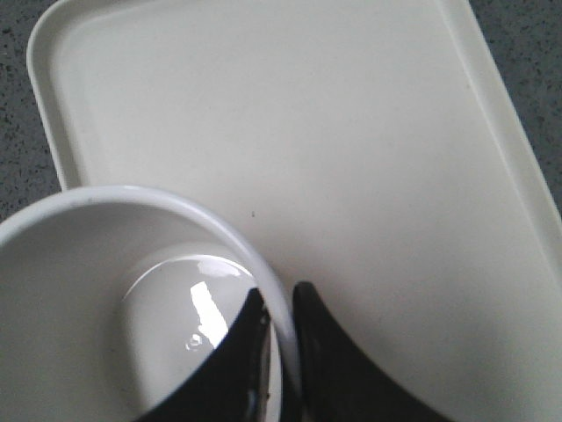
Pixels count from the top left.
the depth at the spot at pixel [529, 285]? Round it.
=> Depth: 0.22 metres.
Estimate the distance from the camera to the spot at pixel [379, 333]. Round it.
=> That's 0.21 metres.
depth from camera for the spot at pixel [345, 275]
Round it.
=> About 0.22 metres.
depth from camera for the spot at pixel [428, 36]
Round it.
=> It's roughly 0.23 metres from the lens.
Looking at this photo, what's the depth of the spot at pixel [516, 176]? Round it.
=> The spot at pixel [516, 176] sits about 0.22 metres away.
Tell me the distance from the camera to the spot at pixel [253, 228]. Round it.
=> Roughly 0.22 metres from the viewpoint.
